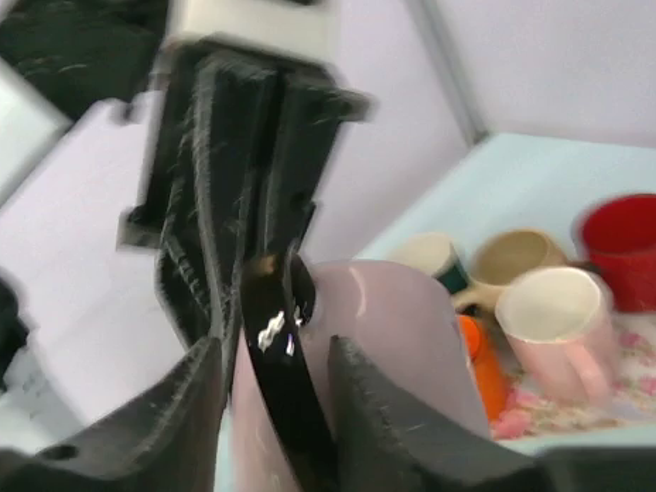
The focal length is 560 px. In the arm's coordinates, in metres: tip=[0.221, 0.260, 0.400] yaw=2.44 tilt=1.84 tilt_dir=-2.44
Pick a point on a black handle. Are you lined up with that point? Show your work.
Black handle: at (277, 283)
Spot straight below the gripper: (274, 348)
Error right in the image ≈ 0.007 m
Error up in the image ≈ 0.014 m
Image right, in the arm's axes = (cos(yaw), sin(yaw)) = (cos(2.44), sin(2.44)) = (-0.764, 0.645)
Image up, in the arm's axes = (-sin(yaw), cos(yaw)) = (-0.645, -0.764)
Move = error right · image right + error up · image up = 0.007 · (-0.764, 0.645) + 0.014 · (-0.645, -0.764) = (-0.014, -0.006) m
New position = tip + move = (0.221, 0.260) + (-0.014, -0.006) = (0.207, 0.254) m
Distance to move = √((-0.014)² + (-0.006)²) = 0.015 m
Lined up (within 0.02 m)? 0.015 < 0.02, so yes
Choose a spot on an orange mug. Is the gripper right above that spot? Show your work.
Orange mug: at (491, 381)
Spot straight below the gripper: (274, 348)
Error right in the image ≈ 0.034 m
Error up in the image ≈ 0.265 m (as if seen from straight overhead; perspective puts the point's pixel below the landing spot)
Image right, in the arm's axes = (cos(yaw), sin(yaw)) = (cos(2.44), sin(2.44)) = (-0.764, 0.645)
Image up, in the arm's axes = (-sin(yaw), cos(yaw)) = (-0.645, -0.764)
Move = error right · image right + error up · image up = 0.034 · (-0.764, 0.645) + 0.265 · (-0.645, -0.764) = (-0.197, -0.181) m
New position = tip + move = (0.221, 0.260) + (-0.197, -0.181) = (0.024, 0.079) m
Distance to move = √((-0.197)² + (-0.181)²) = 0.268 m
Lined up (within 0.02 m)? 0.268 ≥ 0.02, so no
